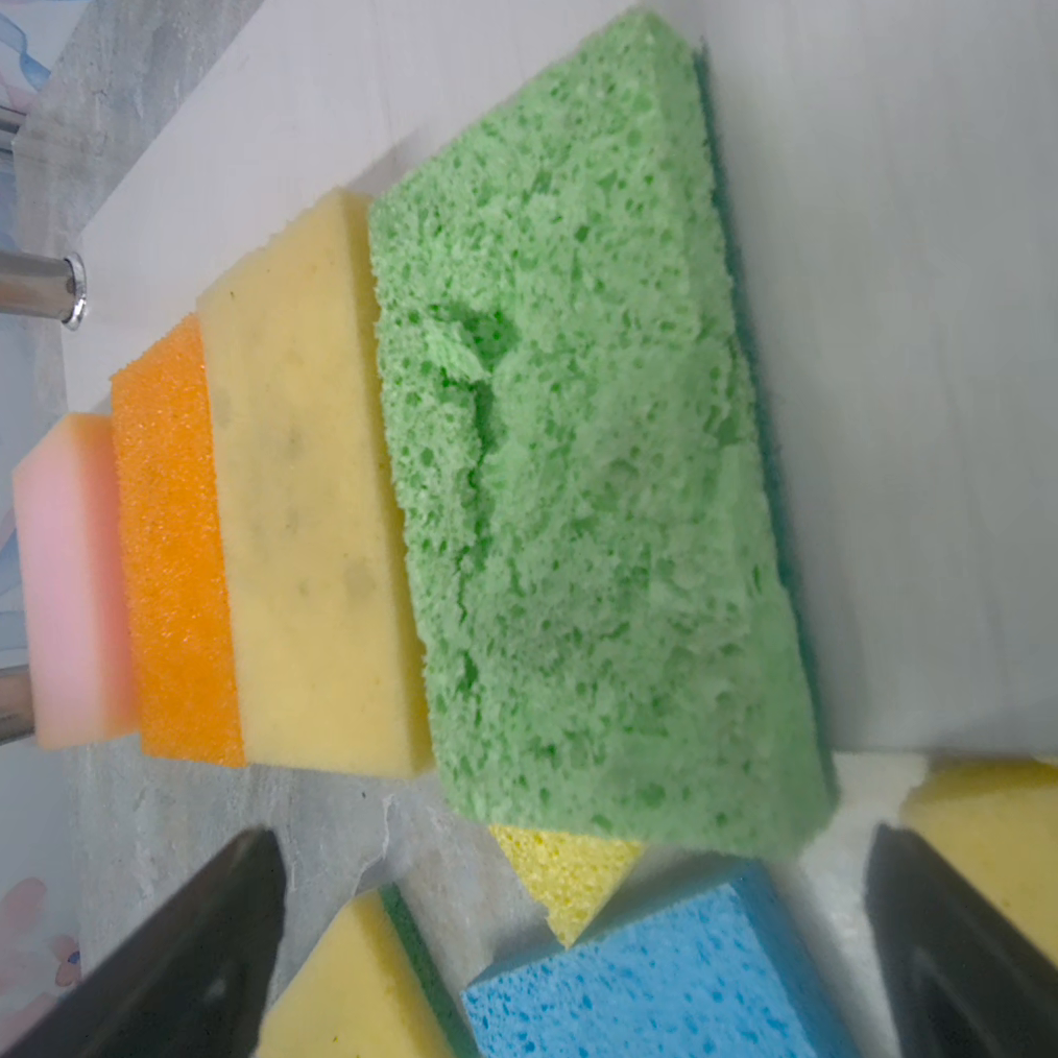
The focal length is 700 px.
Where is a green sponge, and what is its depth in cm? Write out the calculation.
Location: (618, 688)
Edge pixels: (507, 102), (647, 841)
Size in pixels = √((647 − 507)² + (841 − 102)²) = 752 px
Physical size ≈ 11.9 cm
Depth = focal length × physical size ÷ size in pixels = 700 × 11.9 ÷ 752 = 11.1 cm
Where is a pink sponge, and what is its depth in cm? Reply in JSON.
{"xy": [68, 491], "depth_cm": 23.7}
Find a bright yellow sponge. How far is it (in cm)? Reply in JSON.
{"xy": [569, 866], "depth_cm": 20.7}
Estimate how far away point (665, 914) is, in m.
0.187
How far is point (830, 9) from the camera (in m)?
0.112
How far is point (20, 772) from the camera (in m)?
0.556
